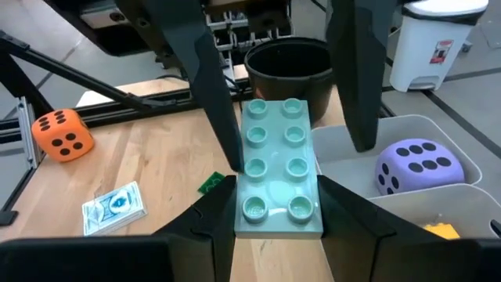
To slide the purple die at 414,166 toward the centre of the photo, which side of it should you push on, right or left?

right

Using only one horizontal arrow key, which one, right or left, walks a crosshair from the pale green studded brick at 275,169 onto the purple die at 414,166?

right

